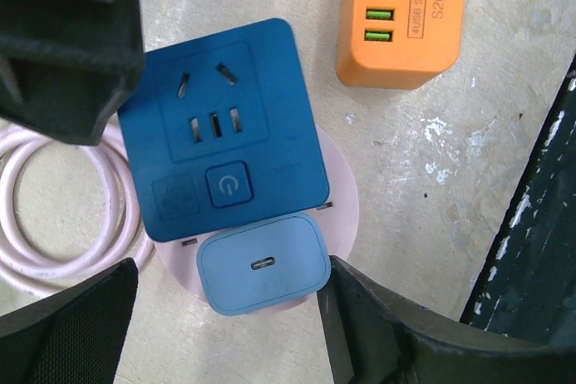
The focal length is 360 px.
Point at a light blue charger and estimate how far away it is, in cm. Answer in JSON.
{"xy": [263, 262], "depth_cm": 11.4}
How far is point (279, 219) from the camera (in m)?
0.113
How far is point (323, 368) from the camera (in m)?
0.201
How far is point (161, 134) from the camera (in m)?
0.108
